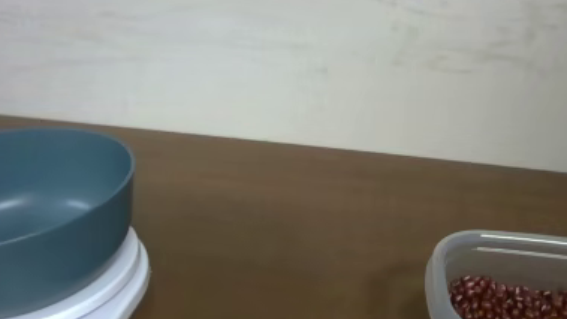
Depth reading at the spot at (397, 265)? Reply in plain English.
=> The distance from the camera to the spot at (397, 265) is 405 mm.
Quick one: the spot at (238, 267) nearer the lens than the spot at (129, 42)? (Y/N)
=> Y
The spot at (75, 2) — depth? Reply in plain English.
=> The distance from the camera to the spot at (75, 2) is 631 mm.
